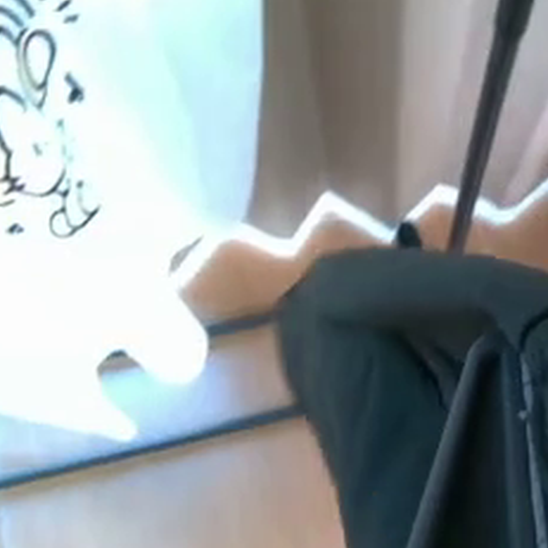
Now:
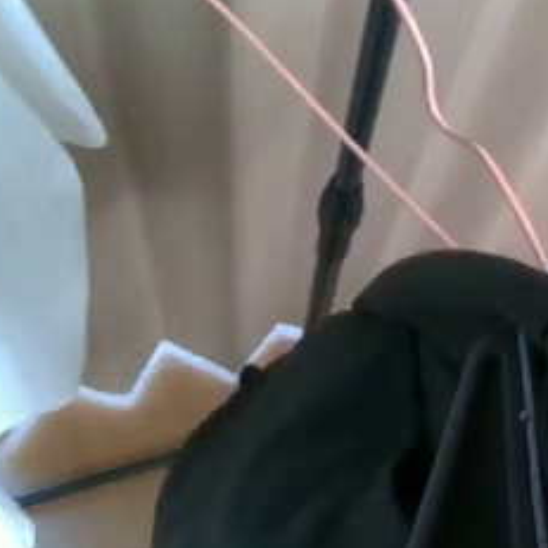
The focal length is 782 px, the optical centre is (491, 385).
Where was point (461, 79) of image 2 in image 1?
out of view
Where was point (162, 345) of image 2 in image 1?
[324, 195]
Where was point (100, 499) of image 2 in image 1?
[263, 339]
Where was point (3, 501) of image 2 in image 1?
[180, 303]
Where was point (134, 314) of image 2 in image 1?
[301, 153]
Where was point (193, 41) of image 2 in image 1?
out of view
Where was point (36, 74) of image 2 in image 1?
out of view
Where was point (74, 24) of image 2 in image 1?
out of view
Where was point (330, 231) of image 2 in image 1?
out of view
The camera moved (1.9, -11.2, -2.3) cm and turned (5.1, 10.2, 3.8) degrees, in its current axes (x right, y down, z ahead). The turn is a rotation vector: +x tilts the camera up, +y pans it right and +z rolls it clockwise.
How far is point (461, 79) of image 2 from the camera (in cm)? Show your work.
Match in image 1: out of view, so can't triangulate
Estimated depth ≈ 86.4 cm
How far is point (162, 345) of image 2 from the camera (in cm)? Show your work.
Match in image 1: (324, 195)
Lens distortion: small
Without the rotation = (324, 195) rotated by (-5.1, -10.2, -3.8) degrees = (165, 275)
Shift in y = 275 - 345 = -70 px
Pixels from centre = 275 - 385 = -110 px
Depth = (focal length × move down - pixels from centre × move ahead) / shift = (782 × (-11.2) - (-110) × (-2.3)) / (-70) = (-8758.4 - 253) / (-70) = -9011.4 / (-70) = 128.7 cm
